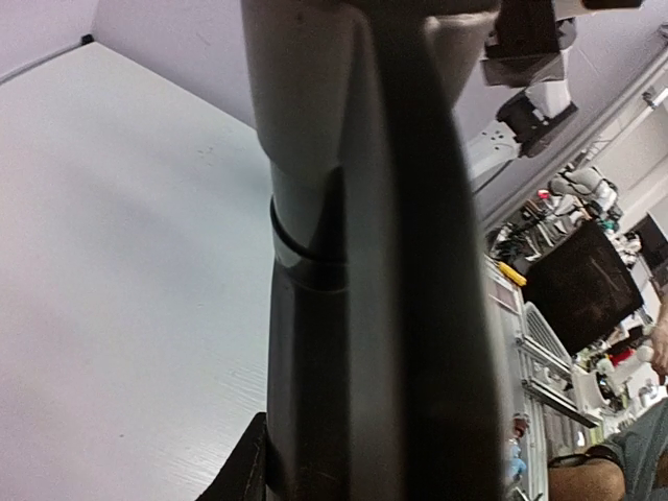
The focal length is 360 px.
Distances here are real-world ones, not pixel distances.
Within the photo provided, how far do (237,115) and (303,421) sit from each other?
0.758m

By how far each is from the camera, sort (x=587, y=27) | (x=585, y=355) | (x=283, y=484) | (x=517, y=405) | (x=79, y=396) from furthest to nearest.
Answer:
(x=585, y=355)
(x=517, y=405)
(x=587, y=27)
(x=79, y=396)
(x=283, y=484)

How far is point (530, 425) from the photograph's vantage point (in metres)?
0.604

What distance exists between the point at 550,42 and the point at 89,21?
2.961ft

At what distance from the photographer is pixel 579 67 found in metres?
0.501

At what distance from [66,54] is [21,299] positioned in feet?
1.855

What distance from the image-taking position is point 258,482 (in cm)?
6.4

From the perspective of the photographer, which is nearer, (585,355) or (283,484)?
(283,484)

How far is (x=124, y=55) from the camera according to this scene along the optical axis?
65.9 centimetres

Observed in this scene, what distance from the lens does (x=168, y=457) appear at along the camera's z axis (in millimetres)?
296

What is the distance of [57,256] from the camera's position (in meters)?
0.348

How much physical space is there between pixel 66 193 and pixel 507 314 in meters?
0.950

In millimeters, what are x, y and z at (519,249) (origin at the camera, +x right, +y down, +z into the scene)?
(1737, 53, 2860)

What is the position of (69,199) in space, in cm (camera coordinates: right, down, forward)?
(-34.8, -6.0, 39.5)

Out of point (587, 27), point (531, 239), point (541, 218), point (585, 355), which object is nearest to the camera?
point (587, 27)

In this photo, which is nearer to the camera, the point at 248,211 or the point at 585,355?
the point at 248,211

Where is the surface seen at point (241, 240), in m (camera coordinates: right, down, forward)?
(-0.126, -0.005, 0.526)

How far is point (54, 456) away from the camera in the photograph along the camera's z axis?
230mm

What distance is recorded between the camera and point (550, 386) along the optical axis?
71.0 cm

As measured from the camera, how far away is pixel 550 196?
2308mm

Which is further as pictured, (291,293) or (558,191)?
(558,191)

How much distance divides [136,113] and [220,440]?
55.5cm
